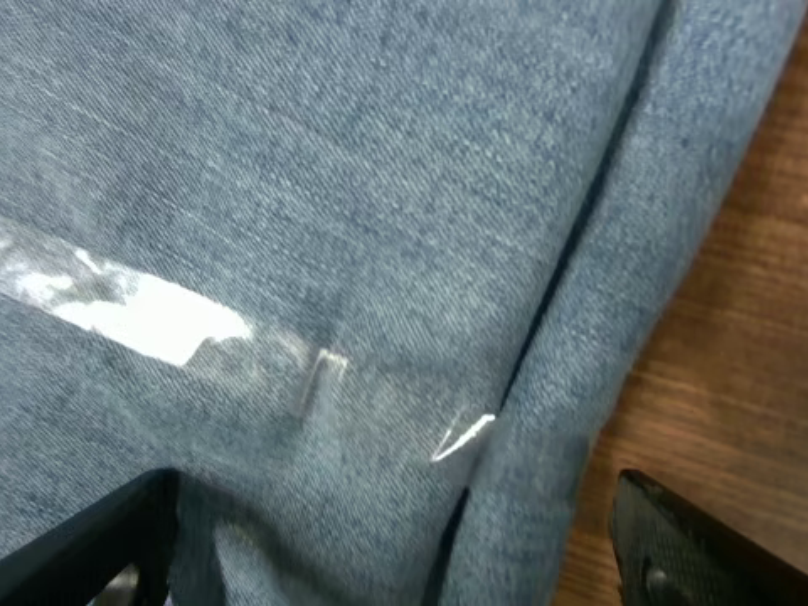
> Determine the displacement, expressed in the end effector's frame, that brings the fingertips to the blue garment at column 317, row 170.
1.3 centimeters to the left, 5.2 centimeters up and 2.0 centimeters forward
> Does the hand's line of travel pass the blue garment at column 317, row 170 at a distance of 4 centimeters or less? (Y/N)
N
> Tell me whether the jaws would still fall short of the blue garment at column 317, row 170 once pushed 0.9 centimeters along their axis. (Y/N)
Y
